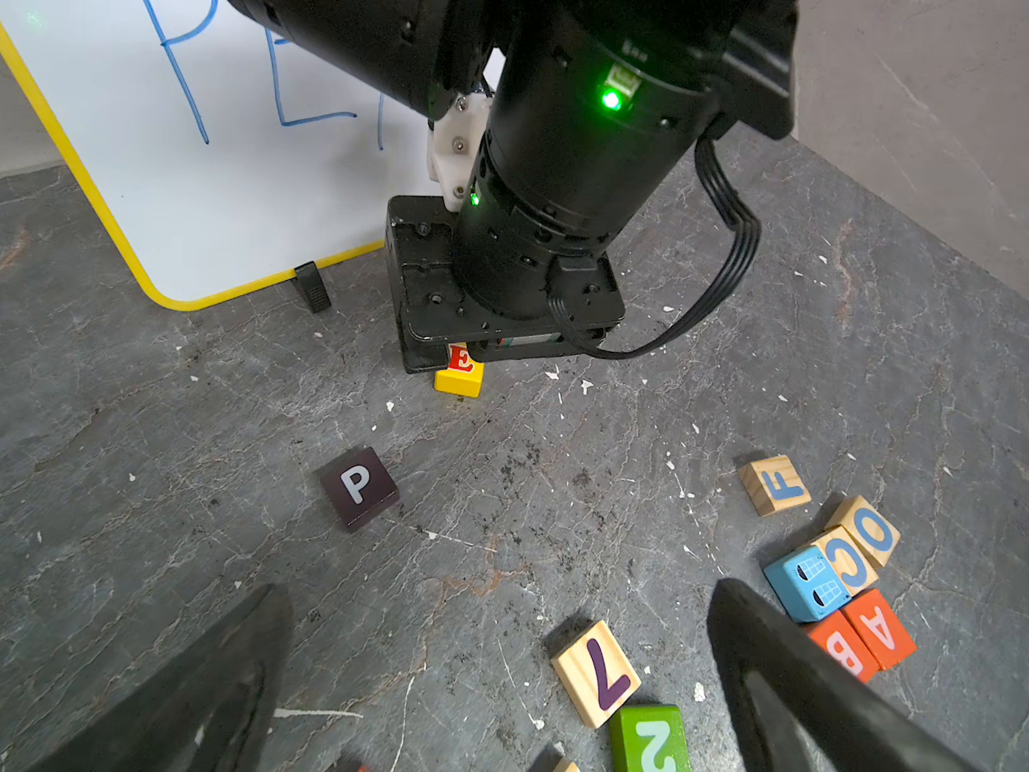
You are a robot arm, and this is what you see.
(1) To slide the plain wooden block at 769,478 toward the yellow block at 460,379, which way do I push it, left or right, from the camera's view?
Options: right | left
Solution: left
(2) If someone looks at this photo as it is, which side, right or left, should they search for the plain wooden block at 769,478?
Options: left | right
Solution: right
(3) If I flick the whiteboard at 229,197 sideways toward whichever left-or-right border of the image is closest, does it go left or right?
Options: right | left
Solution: left
